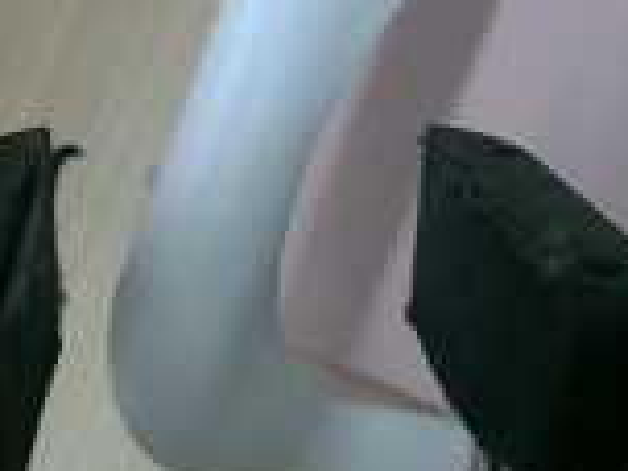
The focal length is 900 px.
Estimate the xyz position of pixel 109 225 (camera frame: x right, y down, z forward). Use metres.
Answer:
(-0.081, -0.004, 0.348)

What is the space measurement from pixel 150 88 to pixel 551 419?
291mm

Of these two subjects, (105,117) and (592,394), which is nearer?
(592,394)

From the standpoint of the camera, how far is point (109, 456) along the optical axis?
1.118 feet

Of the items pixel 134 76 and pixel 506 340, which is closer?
pixel 506 340

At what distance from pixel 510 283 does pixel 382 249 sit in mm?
246

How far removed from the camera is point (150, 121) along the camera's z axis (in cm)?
35.0

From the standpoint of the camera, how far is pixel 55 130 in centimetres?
35.2

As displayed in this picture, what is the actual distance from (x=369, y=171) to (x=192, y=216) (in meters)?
0.239

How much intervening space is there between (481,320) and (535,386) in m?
0.011

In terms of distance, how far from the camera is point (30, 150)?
0.315 ft

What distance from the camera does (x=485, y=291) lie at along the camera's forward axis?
93 millimetres

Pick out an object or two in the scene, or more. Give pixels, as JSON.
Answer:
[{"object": "white handle", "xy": [328, 51]}]

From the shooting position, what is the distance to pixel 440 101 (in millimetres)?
339

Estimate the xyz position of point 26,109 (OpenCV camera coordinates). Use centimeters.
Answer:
(-11.8, -5.1, 35.3)

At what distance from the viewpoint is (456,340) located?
10.0 centimetres

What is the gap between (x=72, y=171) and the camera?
350mm

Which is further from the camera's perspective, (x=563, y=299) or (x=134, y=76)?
(x=134, y=76)
